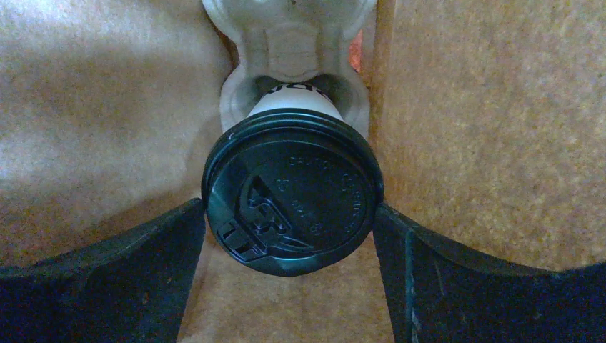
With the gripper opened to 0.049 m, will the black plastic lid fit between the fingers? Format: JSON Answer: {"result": false}
